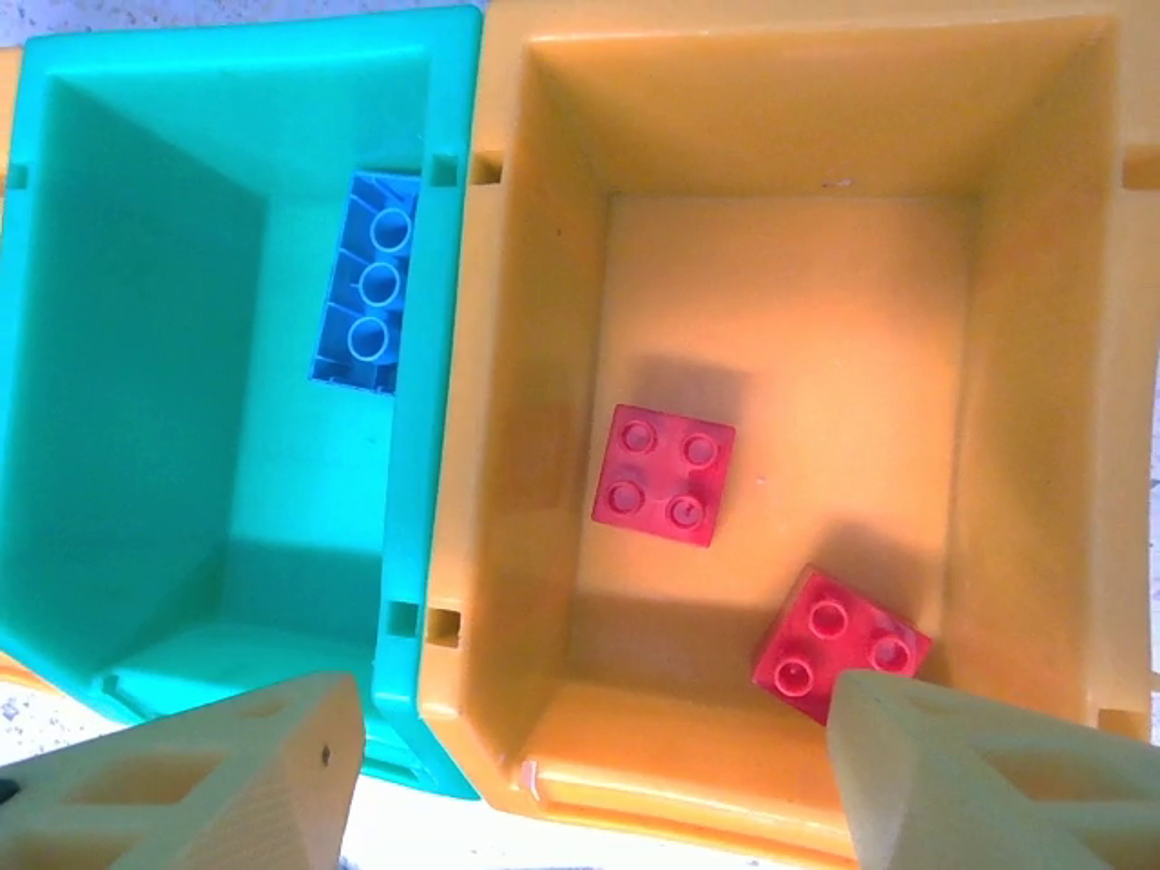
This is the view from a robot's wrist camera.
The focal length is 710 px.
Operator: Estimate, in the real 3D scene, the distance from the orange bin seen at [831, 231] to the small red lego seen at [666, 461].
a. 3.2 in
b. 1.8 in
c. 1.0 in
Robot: a
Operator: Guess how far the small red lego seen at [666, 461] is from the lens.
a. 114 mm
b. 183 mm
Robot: b
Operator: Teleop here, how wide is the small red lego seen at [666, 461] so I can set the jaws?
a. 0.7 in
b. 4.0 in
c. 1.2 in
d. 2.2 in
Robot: c
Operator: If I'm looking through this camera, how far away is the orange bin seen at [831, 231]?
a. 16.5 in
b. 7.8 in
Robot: b
